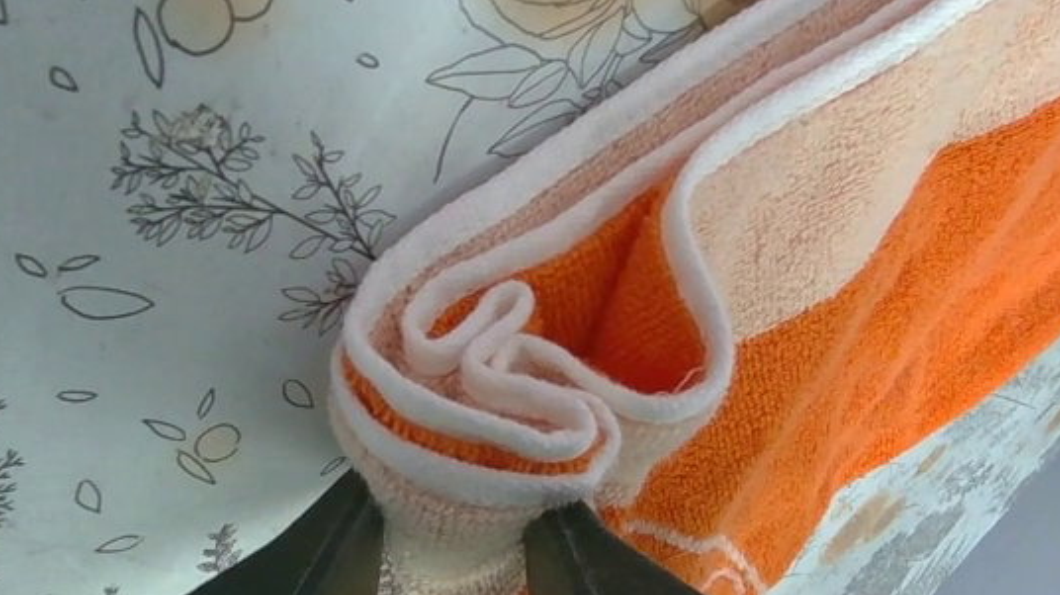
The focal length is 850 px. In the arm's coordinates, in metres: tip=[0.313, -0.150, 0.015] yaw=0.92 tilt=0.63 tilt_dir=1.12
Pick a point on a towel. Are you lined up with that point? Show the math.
Towel: at (744, 283)
Where the gripper would land, going straight down: (452, 481)
Offset right in the image ≈ 0.062 m
Offset up in the image ≈ 0.021 m
Image right, in the arm's axes = (cos(yaw), sin(yaw)) = (cos(0.92), sin(0.92)) = (0.606, 0.796)
Image up, in the arm's axes = (-sin(yaw), cos(yaw)) = (-0.796, 0.606)
Move = offset right × image right + offset up × image up = 0.062 × (0.606, 0.796) + 0.021 × (-0.796, 0.606) = (0.021, 0.062) m
Target = tip + move = (0.313, -0.150) + (0.021, 0.062) = (0.334, -0.088) m
Length of the move = √(0.021² + 0.062²) = 0.065 m
Lined up (within 0.02 m)? 0.065 ≥ 0.02, so no
